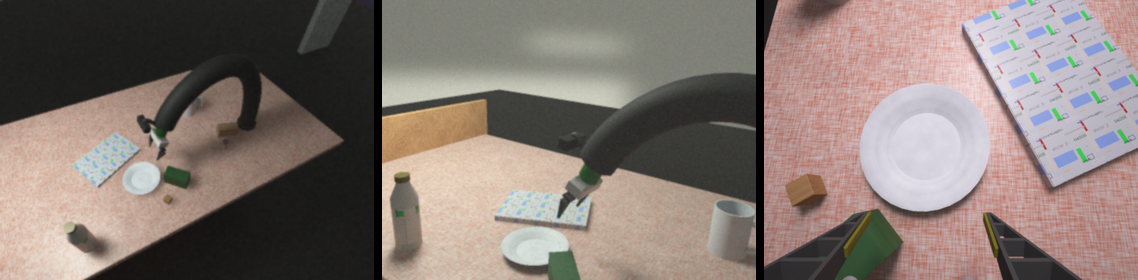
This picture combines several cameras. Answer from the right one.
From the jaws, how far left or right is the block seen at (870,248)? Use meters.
It comes to 0.050 m left.
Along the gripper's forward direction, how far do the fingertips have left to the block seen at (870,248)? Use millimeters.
38 mm along the approach axis.
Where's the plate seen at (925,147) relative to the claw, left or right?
The plate seen at (925,147)? left.
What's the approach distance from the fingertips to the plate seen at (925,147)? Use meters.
0.122 m ahead.
